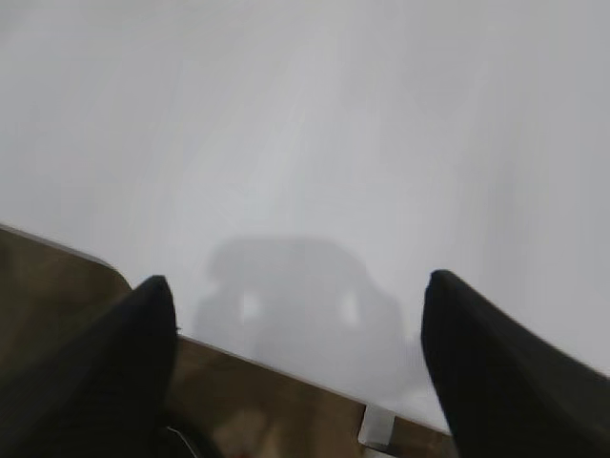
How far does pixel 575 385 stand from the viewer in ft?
0.24

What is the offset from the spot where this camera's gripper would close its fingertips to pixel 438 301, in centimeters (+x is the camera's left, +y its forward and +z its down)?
(-3.2, -1.2, -0.4)

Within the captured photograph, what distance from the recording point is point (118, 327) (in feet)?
0.30

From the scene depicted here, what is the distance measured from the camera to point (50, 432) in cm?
6.2

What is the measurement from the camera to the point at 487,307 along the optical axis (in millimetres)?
99

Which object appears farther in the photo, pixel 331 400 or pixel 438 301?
pixel 331 400

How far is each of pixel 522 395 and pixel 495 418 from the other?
13 mm

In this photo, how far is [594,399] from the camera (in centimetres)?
6.8

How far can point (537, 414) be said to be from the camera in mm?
69

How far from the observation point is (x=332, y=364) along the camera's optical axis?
24.9 centimetres

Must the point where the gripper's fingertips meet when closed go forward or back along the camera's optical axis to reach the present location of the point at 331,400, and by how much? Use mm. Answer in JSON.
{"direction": "forward", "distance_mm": 127}

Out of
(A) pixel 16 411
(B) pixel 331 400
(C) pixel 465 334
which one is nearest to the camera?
(A) pixel 16 411

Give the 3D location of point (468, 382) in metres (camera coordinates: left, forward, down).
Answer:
(-0.033, 0.095, 0.034)

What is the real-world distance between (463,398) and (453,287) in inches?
0.93

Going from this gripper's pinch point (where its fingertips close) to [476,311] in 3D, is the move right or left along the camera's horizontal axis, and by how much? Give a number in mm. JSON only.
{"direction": "right", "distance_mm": 36}

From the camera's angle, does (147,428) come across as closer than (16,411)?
No

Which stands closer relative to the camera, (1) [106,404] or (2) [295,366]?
(1) [106,404]

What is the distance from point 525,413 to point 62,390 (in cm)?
7.1

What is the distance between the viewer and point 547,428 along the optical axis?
67 mm

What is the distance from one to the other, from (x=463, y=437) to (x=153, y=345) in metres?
0.07

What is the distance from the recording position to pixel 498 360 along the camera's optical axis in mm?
82

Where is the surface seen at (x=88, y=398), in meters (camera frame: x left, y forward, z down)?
(0.034, 0.074, 0.029)

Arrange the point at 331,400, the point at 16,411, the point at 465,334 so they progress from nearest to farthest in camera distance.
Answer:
the point at 16,411, the point at 465,334, the point at 331,400

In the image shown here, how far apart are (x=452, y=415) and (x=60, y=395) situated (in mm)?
79

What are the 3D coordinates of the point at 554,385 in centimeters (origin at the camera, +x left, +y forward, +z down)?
(-3.8, 7.2, 2.6)

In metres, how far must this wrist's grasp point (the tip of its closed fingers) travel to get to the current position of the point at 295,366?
0.14
